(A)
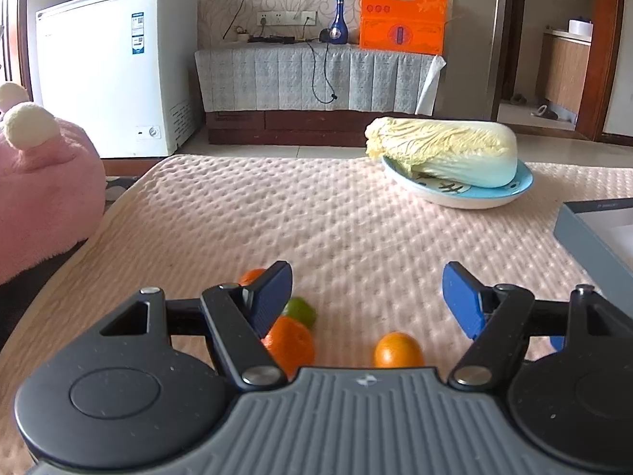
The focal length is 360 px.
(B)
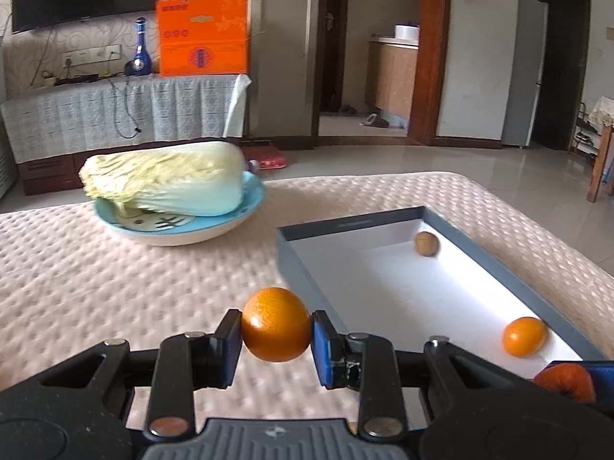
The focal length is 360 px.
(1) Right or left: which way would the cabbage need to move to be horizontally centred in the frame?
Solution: right
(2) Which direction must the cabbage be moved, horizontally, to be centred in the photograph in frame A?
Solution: left
